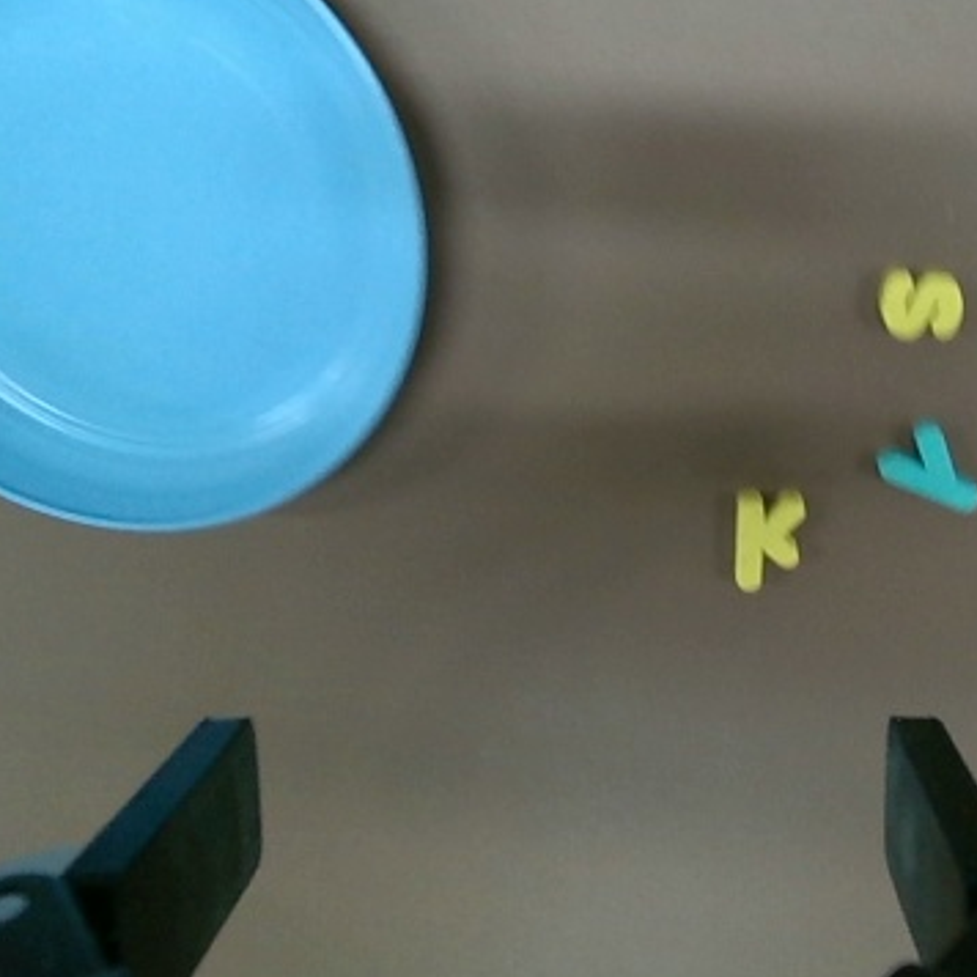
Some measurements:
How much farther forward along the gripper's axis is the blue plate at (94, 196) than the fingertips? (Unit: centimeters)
approximately 16.9 centimeters
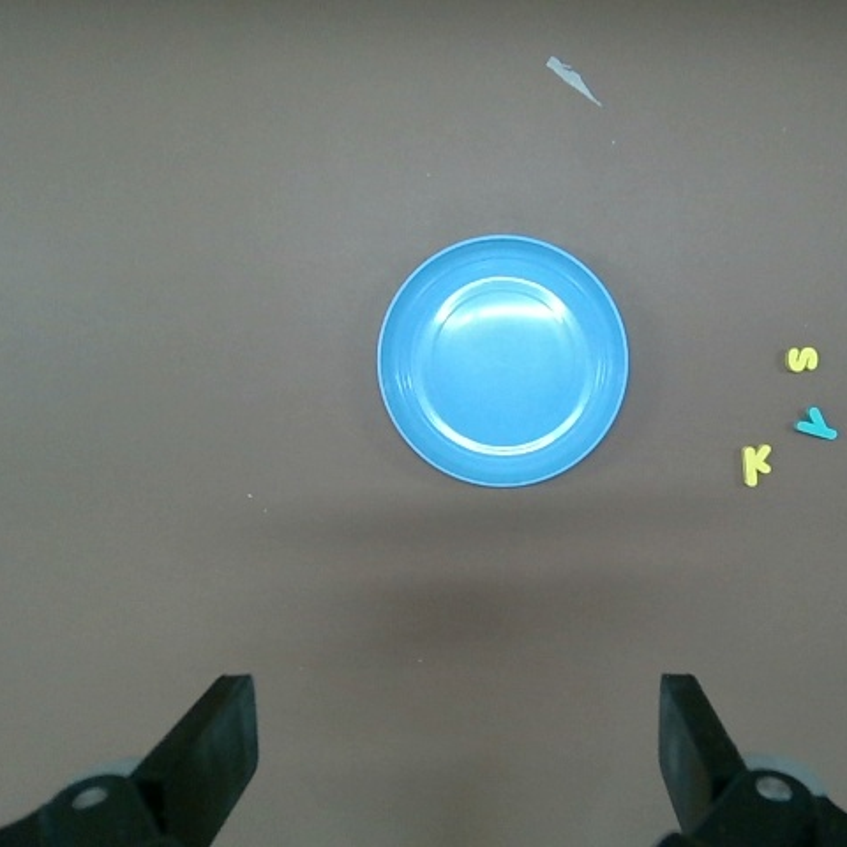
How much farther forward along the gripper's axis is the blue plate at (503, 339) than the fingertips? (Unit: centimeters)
approximately 40.1 centimeters
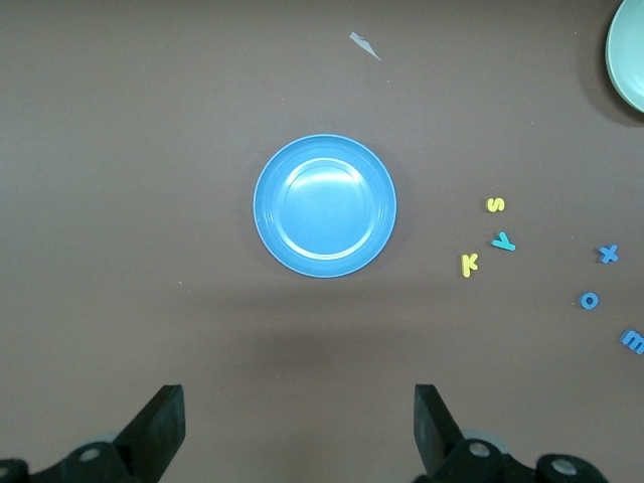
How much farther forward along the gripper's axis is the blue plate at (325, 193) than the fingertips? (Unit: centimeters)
approximately 40.1 centimeters
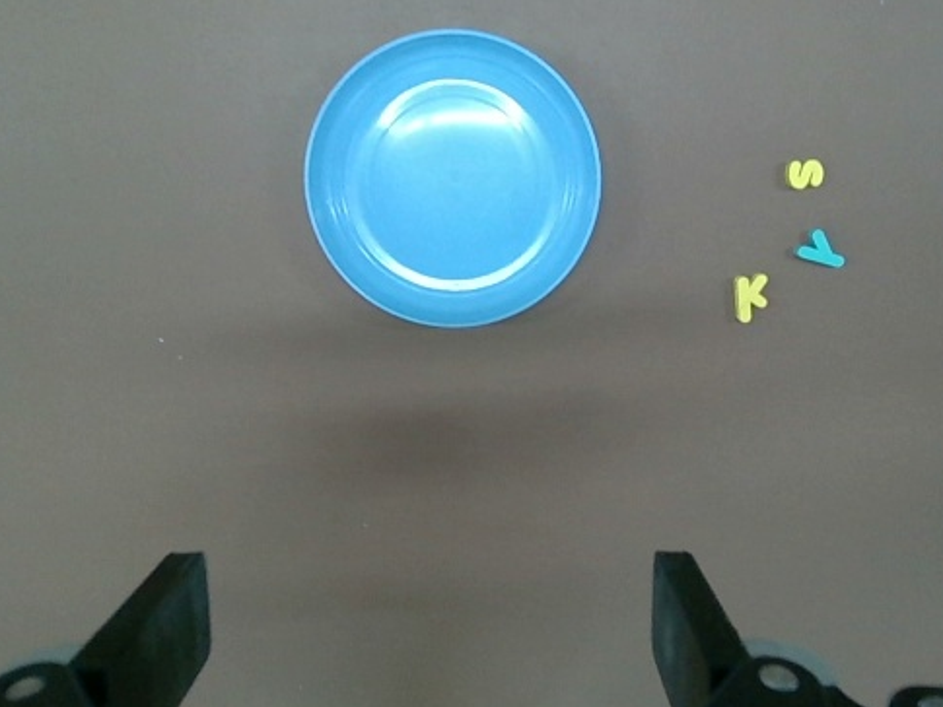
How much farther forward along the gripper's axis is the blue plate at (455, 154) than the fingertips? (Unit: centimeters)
approximately 36.5 centimeters
